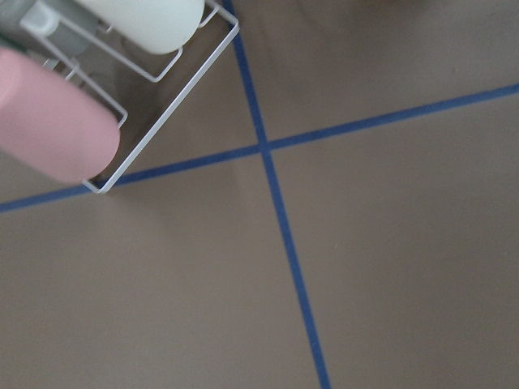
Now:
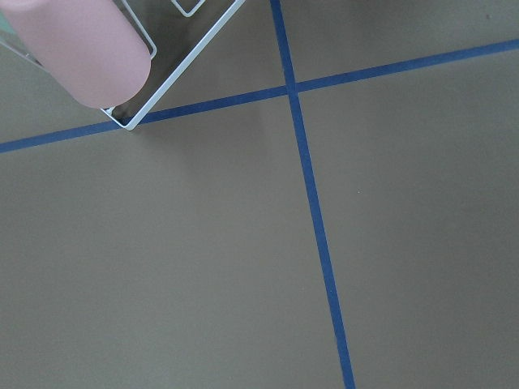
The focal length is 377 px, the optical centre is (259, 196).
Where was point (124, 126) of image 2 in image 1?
[99, 189]
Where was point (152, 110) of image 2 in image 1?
[125, 173]
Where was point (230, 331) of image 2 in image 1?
out of view
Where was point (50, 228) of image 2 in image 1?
[28, 293]
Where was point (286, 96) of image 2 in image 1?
[259, 155]
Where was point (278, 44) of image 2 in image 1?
[249, 104]
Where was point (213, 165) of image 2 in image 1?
[189, 225]
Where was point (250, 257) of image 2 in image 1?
[228, 316]
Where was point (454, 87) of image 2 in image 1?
[424, 141]
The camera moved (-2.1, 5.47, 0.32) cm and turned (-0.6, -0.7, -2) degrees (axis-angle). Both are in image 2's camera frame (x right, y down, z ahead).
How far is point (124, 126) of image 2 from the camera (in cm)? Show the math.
In image 1: (99, 189)
Lens distortion: small
Without the rotation = (99, 189) rotated by (0.6, 0.7, 2) degrees = (105, 180)
Shift in y = 180 - 126 = 54 px
Pixels from centre = 180 - 196 = -16 px
Depth = (focal length * move down - pixels from centre * move ahead) / shift = (377 * 5.47 - (-16) * 0.32) / 54 = (2062.19 - (-5.12)) / 54 = 2067.31 / 54 = 38.3 cm
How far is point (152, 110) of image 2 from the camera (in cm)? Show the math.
In image 1: (125, 173)
Lens distortion: small
Without the rotation = (125, 173) rotated by (0.6, 0.7, 2) degrees = (131, 165)
Shift in y = 165 - 110 = 55 px
Pixels from centre = 165 - 196 = -31 px
Depth = (focal length * move down - pixels from centre * move ahead) / shift = (377 * 5.47 - (-31) * 0.32) / 55 = (2062.19 - (-9.92)) / 55 = 2072.11 / 55 = 37.7 cm
